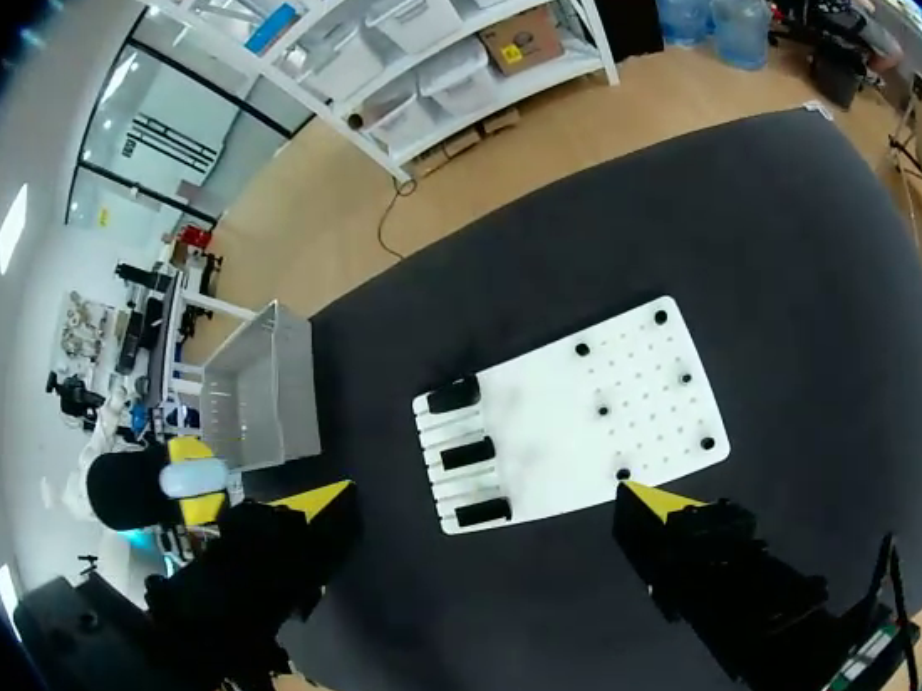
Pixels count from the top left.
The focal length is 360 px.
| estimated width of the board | 15.8 centimetres |
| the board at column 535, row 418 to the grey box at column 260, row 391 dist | 54.5 centimetres |
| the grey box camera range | 56.9 centimetres |
